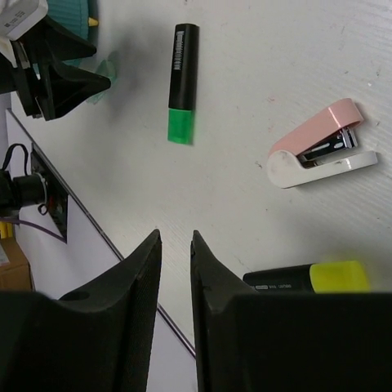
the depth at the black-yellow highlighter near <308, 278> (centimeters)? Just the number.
23.1

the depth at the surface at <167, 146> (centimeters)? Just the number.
34.9

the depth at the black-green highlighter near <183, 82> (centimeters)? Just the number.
29.2

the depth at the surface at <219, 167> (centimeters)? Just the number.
29.7

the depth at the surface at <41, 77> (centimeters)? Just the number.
29.1

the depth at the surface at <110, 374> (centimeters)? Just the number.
6.1

